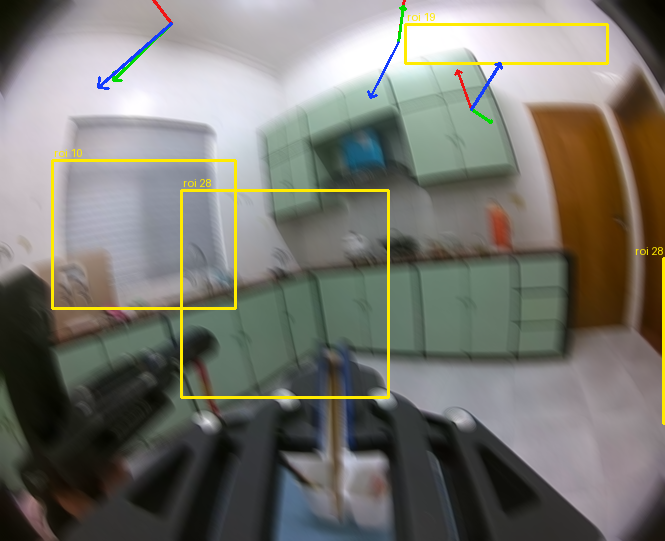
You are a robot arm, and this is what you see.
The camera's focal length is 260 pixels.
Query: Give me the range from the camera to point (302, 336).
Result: 2.12 metres
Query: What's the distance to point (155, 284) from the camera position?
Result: 1.58 metres
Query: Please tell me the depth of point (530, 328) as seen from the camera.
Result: 1.33 metres
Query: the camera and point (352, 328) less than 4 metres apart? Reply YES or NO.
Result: YES
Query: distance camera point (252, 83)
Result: 2.31 metres
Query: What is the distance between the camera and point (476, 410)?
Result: 1.10 metres
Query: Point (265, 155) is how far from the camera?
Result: 2.47 metres
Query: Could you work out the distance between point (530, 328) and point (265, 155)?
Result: 2.91 metres
